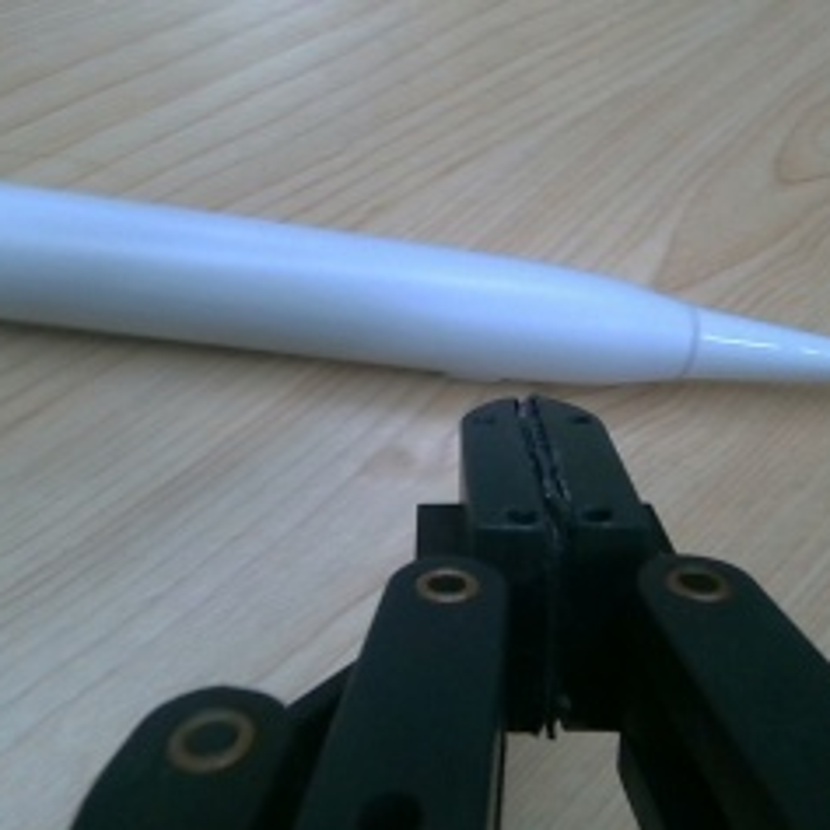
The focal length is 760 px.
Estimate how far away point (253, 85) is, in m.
0.185
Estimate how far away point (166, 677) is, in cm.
12.6
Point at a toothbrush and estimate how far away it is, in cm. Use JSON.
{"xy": [54, 257], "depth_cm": 13.3}
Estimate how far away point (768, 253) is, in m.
0.189
